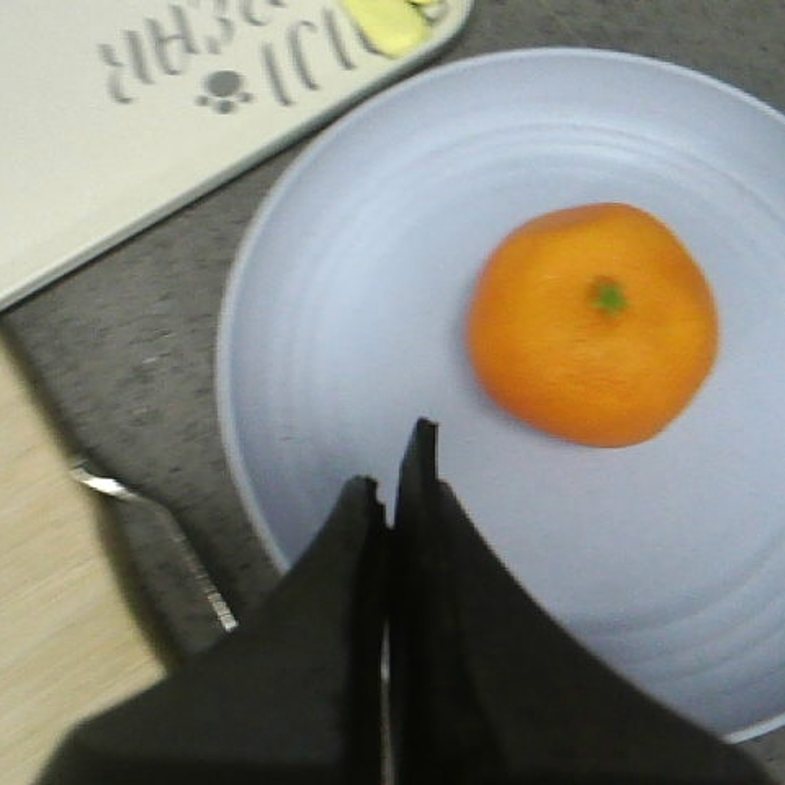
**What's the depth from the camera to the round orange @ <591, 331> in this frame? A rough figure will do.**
About 22 centimetres

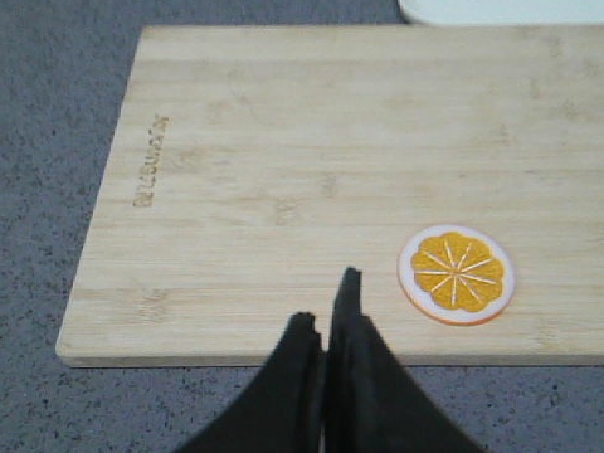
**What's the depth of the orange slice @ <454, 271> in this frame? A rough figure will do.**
About 31 centimetres

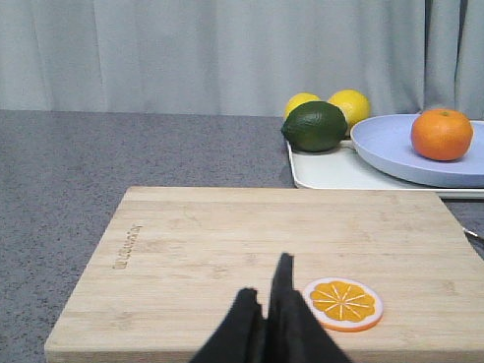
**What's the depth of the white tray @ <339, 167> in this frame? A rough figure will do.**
About 62 centimetres

